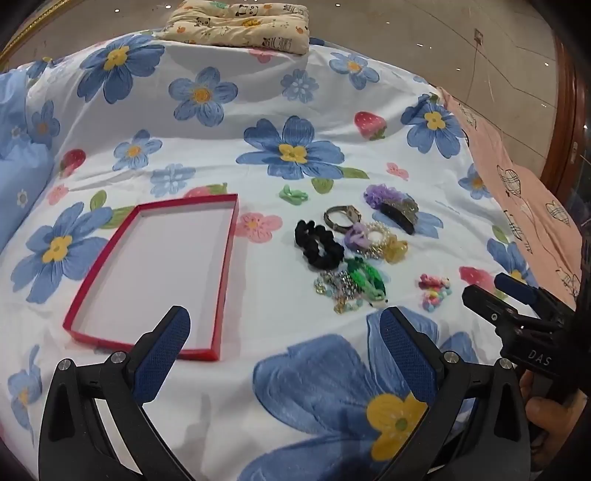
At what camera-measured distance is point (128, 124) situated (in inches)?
17.12

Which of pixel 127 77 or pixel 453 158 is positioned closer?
pixel 127 77

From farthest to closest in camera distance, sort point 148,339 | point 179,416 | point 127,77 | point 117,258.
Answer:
point 127,77 → point 117,258 → point 179,416 → point 148,339

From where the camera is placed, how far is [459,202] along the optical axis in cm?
53.8

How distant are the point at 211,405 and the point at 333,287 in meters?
0.216

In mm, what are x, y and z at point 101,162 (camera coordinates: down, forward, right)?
(-227, 453, -515)

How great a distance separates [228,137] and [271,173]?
0.169 meters

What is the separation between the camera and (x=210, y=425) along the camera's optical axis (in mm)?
138

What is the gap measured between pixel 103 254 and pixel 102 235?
0.084m

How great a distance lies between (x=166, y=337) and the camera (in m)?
0.082

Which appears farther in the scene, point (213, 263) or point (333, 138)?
point (333, 138)

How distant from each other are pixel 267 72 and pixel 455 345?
734 millimetres

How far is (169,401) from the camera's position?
0.142m

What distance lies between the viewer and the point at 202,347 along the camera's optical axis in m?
0.222

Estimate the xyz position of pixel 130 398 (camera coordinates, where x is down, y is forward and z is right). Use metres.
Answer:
(0.046, 0.044, -0.046)

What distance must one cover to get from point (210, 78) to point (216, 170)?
26.3 cm

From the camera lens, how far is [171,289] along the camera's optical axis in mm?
289

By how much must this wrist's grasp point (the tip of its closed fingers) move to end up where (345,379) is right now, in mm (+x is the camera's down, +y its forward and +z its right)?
(95, 53, 58)

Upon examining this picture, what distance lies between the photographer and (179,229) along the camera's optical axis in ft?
1.284

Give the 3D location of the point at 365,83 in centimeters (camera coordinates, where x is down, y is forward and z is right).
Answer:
(-54.3, 59.9, 27.6)

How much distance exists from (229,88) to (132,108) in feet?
0.884

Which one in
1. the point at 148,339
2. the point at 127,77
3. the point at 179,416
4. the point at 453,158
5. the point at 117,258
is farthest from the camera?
the point at 453,158

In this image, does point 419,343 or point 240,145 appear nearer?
point 419,343

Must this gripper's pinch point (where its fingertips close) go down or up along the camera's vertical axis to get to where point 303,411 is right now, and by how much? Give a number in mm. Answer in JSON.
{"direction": "down", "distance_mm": 116}

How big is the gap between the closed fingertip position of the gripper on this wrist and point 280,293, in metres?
0.173

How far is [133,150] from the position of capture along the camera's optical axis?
0.479 m

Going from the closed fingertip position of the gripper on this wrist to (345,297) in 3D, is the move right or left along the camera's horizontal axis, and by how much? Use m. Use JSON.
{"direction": "right", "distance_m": 0.081}
